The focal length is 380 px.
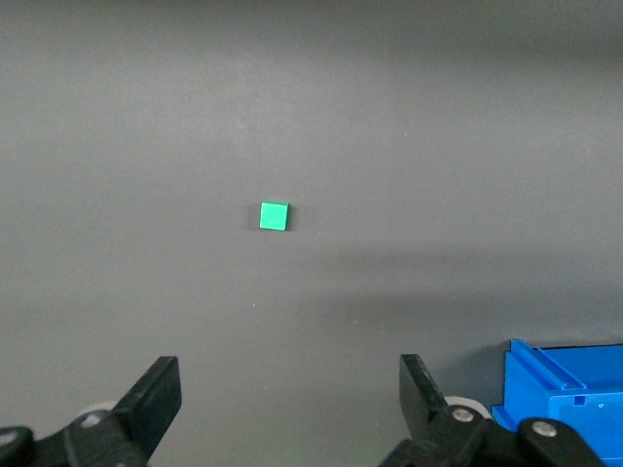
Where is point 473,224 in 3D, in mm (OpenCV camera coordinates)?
(238, -20, 563)

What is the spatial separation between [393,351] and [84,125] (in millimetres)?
574

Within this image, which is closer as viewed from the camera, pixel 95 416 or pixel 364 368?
pixel 95 416

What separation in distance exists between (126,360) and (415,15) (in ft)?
2.21

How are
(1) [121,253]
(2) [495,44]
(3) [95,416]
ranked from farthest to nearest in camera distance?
(1) [121,253] → (2) [495,44] → (3) [95,416]

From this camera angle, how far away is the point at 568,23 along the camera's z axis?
512 millimetres

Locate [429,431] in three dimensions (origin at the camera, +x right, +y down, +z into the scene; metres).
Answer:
(0.031, 0.053, 0.102)

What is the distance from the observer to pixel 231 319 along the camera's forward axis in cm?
59.2

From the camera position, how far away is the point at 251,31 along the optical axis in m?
0.51

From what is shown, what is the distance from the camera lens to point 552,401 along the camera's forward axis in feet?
1.60

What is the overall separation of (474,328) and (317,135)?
15.14 inches

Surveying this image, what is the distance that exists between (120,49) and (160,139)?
130 millimetres

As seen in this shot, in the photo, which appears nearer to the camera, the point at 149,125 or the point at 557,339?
the point at 149,125

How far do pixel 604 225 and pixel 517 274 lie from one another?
0.482 feet

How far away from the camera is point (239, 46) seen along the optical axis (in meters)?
0.52

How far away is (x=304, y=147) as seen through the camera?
54.5 cm

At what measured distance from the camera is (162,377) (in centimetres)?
13.4

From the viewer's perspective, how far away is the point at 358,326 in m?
0.59

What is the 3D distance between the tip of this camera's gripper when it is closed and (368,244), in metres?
0.42

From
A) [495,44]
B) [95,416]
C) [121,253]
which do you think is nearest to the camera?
[95,416]

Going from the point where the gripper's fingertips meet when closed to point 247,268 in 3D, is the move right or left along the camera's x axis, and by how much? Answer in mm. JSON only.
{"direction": "left", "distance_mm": 92}

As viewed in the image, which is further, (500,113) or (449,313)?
(449,313)

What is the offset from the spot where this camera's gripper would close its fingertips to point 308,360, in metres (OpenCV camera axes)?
(0.000, 0.134, 0.439)

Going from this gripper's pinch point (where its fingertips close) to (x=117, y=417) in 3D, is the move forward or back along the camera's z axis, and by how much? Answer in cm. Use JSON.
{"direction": "back", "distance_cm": 5.2}

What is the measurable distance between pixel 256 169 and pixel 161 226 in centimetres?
16.8

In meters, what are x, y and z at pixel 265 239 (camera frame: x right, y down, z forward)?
(-0.074, 0.003, 0.570)

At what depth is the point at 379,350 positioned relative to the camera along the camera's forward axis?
60.0 cm
